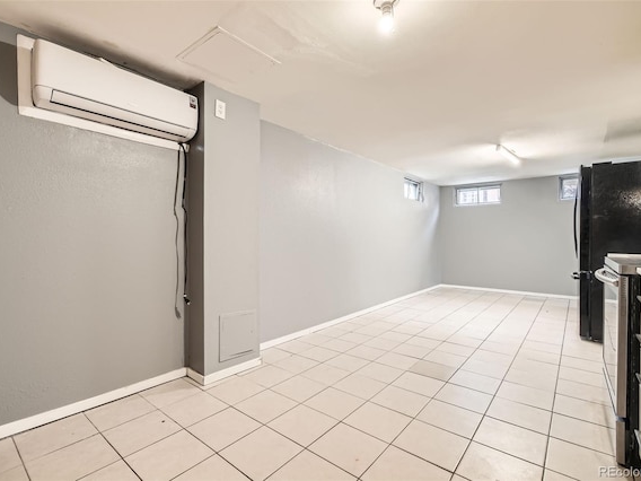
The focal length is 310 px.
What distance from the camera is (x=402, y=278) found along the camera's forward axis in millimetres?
5951

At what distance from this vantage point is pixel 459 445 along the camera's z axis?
1.81 m

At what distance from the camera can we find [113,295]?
85.9 inches

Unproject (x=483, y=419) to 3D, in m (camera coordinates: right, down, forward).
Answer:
(1.07, 1.18, 2.08)

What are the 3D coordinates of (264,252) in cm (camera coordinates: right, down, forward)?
(-59, 13, 326)

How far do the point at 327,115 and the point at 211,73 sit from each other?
48.1 inches

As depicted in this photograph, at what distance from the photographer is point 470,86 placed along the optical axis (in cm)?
256

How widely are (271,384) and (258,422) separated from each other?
1.73 ft

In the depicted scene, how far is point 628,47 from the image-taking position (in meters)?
2.05

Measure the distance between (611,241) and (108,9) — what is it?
15.6 ft

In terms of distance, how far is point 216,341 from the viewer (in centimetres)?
253

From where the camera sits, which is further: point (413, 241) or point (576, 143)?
point (413, 241)

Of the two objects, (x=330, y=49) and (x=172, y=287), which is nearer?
(x=330, y=49)

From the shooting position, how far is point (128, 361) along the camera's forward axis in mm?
2253

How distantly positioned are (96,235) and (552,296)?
7.45m

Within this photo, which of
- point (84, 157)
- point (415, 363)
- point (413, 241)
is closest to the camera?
point (84, 157)

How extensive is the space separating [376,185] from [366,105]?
2.32 metres

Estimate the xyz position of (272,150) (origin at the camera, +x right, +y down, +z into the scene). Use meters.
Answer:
(-0.52, -0.97, 3.35)

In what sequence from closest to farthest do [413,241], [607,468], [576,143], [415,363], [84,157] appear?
[607,468] < [84,157] < [415,363] < [576,143] < [413,241]

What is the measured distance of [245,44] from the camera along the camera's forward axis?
197 centimetres

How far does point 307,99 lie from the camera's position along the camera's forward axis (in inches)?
110

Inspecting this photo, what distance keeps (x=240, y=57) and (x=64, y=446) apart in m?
2.60
